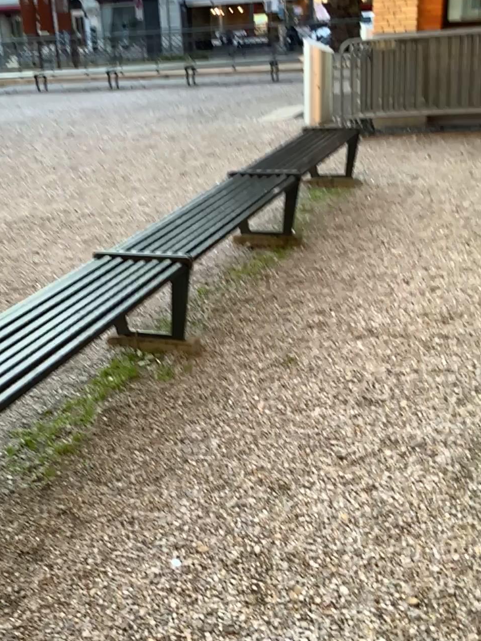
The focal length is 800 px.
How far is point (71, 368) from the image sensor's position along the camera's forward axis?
3869 millimetres

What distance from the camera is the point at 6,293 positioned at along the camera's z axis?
481 cm

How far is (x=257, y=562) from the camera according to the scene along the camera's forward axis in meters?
2.44

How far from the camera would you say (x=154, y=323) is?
447 cm

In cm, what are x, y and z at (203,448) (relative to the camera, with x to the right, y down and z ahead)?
(-14, 50, 310)

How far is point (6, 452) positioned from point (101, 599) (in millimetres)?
1016

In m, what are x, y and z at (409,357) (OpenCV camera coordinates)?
(0.78, 0.18, 3.78)

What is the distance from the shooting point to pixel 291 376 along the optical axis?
3665 mm

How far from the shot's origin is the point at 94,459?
10.0 ft

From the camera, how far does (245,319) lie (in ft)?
14.4

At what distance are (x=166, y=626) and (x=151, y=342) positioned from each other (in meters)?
2.14

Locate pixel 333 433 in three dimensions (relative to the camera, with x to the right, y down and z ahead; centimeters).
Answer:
(36, 44, 315)

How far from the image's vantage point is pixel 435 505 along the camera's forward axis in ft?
8.77

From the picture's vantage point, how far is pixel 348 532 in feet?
8.39
